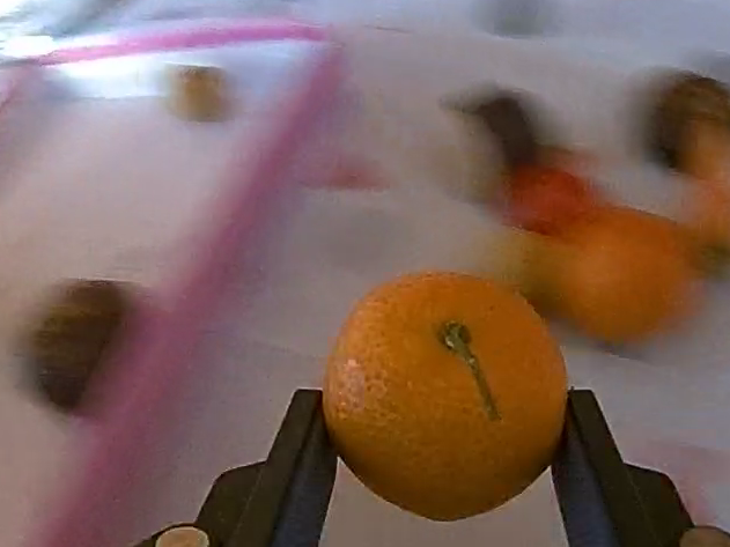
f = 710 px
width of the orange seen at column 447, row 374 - 0.04 m.
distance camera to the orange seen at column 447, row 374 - 0.10 m.
